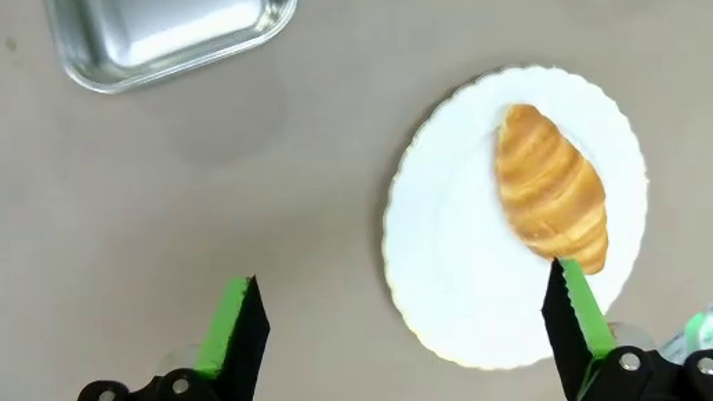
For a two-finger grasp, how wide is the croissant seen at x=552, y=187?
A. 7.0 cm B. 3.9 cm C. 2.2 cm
A.
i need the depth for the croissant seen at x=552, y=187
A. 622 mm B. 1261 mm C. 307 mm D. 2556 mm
C.
